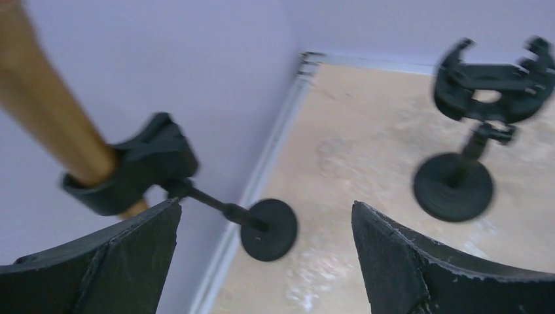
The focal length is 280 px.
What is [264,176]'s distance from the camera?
0.554m

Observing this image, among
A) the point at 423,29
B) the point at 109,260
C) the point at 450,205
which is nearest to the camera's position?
the point at 109,260

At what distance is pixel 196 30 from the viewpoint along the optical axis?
1.288ft

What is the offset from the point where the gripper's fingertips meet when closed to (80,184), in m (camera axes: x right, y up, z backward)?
(-0.143, 0.005, -0.061)

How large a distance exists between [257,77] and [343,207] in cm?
29.0

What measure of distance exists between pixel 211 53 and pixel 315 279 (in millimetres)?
388

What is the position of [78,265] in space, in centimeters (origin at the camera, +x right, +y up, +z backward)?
(-5.2, -2.7, -7.1)

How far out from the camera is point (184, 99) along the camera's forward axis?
40.8 centimetres

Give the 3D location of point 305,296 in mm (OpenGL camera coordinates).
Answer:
(38, -215, -441)

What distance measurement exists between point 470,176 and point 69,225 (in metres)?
0.531

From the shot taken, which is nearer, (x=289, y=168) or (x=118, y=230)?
(x=118, y=230)

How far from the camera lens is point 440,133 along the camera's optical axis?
1.536 ft

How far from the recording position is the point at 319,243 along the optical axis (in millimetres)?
465

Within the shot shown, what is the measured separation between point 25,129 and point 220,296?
0.415 m

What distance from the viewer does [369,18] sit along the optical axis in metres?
0.502

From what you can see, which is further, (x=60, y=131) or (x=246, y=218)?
(x=246, y=218)

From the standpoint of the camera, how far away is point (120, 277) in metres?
0.090

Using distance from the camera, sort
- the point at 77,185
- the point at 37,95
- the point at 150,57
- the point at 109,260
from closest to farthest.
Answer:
the point at 109,260
the point at 37,95
the point at 77,185
the point at 150,57

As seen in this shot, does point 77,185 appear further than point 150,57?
No

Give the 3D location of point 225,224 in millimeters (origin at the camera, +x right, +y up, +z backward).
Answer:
(-113, -129, -560)

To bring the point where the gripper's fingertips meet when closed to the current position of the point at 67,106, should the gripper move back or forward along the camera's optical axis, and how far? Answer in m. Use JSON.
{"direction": "forward", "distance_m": 0.019}

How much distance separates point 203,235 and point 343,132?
0.325 m

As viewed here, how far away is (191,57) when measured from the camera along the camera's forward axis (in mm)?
399

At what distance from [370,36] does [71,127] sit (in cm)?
52.1

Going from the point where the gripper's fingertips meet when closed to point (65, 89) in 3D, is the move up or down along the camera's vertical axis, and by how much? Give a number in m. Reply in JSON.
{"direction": "up", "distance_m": 0.066}

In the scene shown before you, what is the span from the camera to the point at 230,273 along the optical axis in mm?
497

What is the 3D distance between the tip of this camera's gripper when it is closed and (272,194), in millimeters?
384
